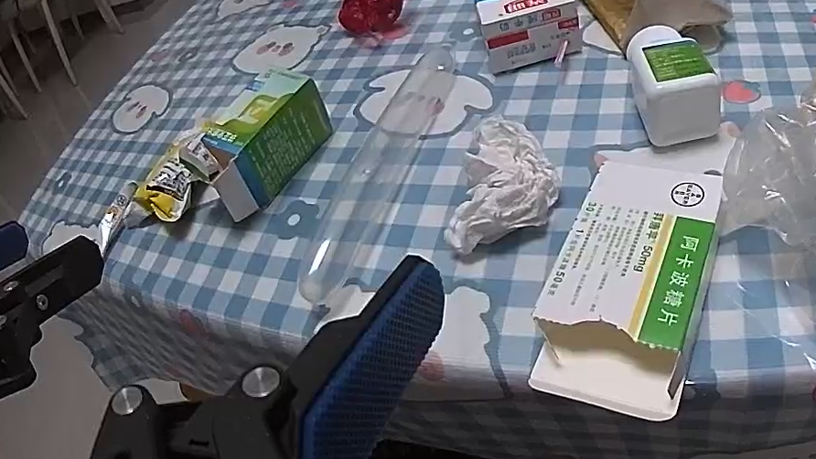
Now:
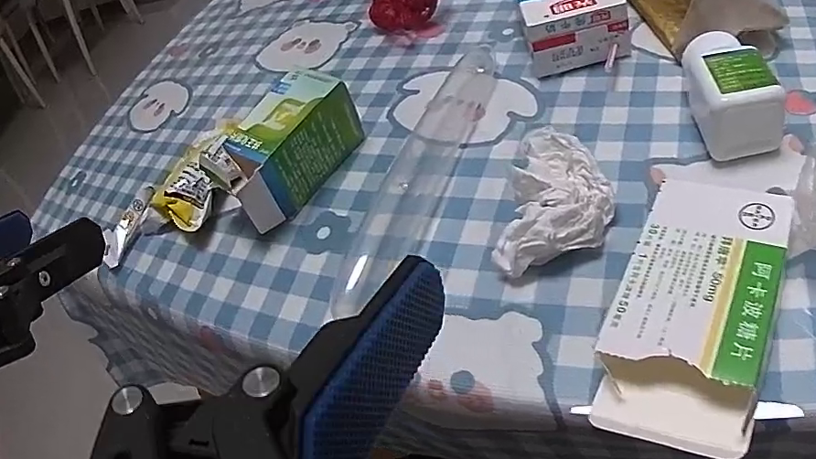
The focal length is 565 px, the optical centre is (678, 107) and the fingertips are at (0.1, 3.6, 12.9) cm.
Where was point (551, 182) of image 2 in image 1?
[498, 165]
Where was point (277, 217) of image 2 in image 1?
[251, 206]
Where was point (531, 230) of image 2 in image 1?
[480, 210]
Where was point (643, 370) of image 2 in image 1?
[577, 336]
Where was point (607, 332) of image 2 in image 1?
[544, 300]
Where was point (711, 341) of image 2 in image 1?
[639, 308]
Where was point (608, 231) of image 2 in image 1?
[553, 212]
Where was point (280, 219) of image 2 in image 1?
[254, 208]
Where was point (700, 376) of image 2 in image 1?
[628, 340]
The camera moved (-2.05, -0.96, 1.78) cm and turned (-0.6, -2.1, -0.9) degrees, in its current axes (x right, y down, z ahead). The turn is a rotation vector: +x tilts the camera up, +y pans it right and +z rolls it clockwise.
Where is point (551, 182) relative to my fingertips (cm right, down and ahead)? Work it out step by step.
In image 1: (498, 165)
Lens distortion: too large to triangulate
Estimated depth ≈ 24.8 cm
Right of the camera ≈ -5.7 cm
Down from the camera ≈ 3.4 cm
Offset = (right, down, depth) - fingertips = (-5.7, 3.4, 24.8) - (0.1, 3.6, 12.9) = (-5.8, -0.2, 11.9) cm
Between the fingers? no
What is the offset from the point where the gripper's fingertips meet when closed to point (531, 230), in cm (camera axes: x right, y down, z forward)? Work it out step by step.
In image 1: (480, 210)
Lens distortion: small
With the camera's turn undone = (480, 210) rotated by (0.6, 2.1, 0.9) degrees = (502, 200)
Parallax in y = 200 - 230 = -30 px
Pixels from centre = 200 - 107 = 93 px
Depth = (focal length * move down - pixels from centre * move ahead) / parallax = (565 * (-0.96) - 93 * 1.78) / (-30) = (-542.4 - 165.54) / (-30) = -707.94 / (-30) = 23.6 cm
Right of the camera ≈ -6.4 cm
Down from the camera ≈ 5.4 cm
Offset = (right, down, depth) - fingertips = (-6.4, 5.4, 23.6) - (0.1, 3.6, 12.9) = (-6.5, 1.8, 10.7) cm
Between the fingers? no
